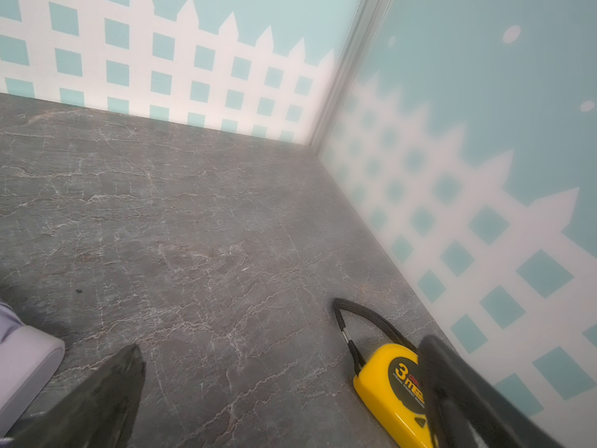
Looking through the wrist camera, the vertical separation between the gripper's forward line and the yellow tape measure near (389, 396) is 10.1 centimeters down.
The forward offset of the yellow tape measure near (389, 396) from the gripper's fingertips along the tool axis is 5.3 centimeters.
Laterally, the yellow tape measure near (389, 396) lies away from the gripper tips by 7.7 centimeters to the right.
